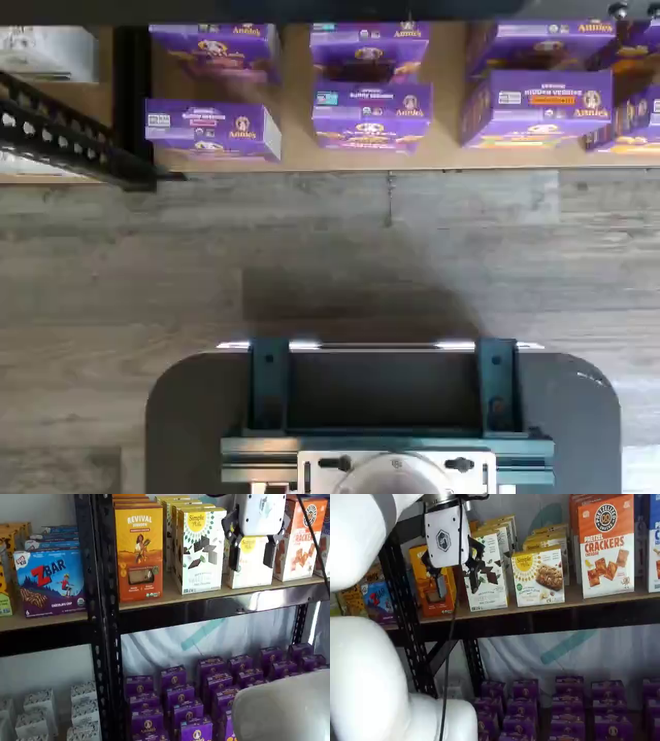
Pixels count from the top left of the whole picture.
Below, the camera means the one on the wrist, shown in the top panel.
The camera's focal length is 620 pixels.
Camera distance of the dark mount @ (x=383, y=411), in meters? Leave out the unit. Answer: 0.67
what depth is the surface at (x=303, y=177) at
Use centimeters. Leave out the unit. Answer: 100
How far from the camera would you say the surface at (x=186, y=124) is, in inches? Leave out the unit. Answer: 28
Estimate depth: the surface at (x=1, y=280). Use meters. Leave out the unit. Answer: 1.03
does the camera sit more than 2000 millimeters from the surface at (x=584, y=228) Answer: no
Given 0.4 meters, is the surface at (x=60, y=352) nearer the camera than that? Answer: no
